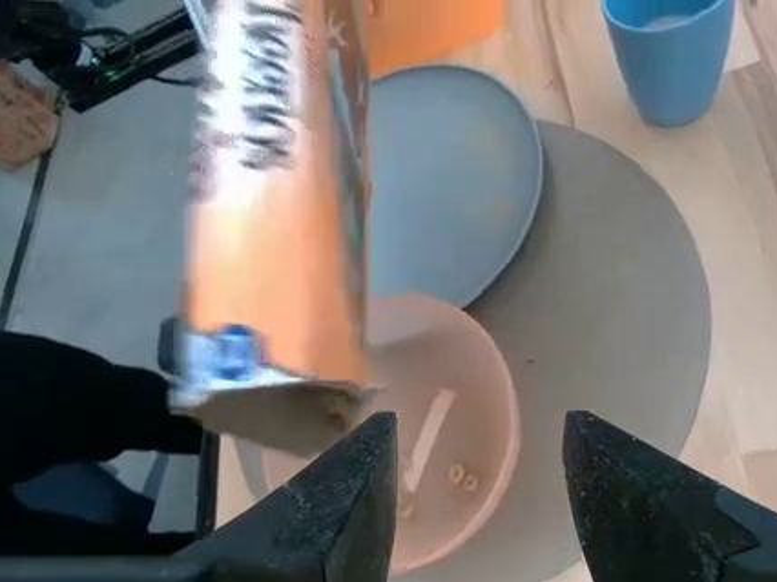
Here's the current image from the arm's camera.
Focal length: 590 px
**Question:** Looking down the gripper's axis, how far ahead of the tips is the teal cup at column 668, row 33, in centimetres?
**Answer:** Approx. 28.7 centimetres.

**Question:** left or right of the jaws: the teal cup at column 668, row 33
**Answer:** Right.

